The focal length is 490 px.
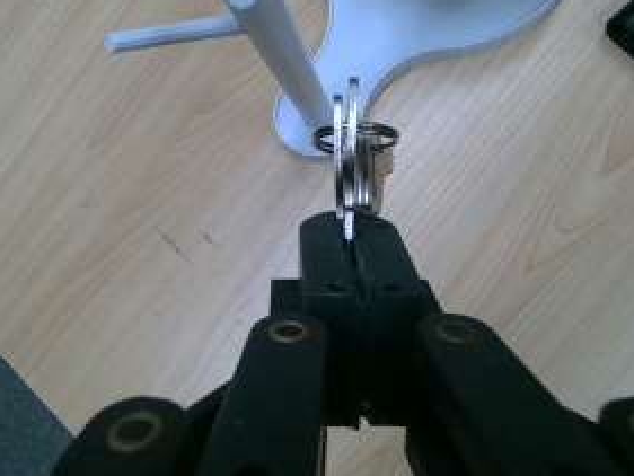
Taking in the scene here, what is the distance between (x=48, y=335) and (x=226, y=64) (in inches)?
9.14

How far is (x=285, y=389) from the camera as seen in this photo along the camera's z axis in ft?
0.203

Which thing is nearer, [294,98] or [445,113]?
[294,98]

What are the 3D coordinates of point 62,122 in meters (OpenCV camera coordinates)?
(-0.192, -0.087, 0.356)

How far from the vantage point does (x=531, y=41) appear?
0.999 feet

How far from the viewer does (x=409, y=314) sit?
0.081 meters

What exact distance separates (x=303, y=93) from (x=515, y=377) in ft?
0.697

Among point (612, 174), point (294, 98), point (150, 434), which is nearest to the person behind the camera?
point (150, 434)

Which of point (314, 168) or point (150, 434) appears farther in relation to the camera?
point (314, 168)

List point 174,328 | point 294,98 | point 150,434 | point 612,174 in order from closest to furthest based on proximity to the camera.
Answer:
point 150,434
point 294,98
point 612,174
point 174,328

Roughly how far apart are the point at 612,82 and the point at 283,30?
8.42 inches

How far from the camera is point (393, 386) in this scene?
3.26 inches

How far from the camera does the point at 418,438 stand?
0.250ft

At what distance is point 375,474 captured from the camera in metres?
0.301

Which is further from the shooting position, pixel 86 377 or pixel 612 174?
pixel 86 377

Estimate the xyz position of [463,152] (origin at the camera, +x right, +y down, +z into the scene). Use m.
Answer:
(0.090, -0.053, 0.306)

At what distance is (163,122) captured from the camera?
342 mm

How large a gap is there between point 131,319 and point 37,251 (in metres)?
0.093

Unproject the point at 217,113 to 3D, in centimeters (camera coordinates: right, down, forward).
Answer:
(-6.9, -8.6, 33.6)

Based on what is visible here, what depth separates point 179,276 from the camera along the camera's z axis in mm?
331

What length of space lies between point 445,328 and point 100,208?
0.323 metres

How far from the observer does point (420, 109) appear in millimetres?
313

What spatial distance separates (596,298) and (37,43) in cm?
42.9
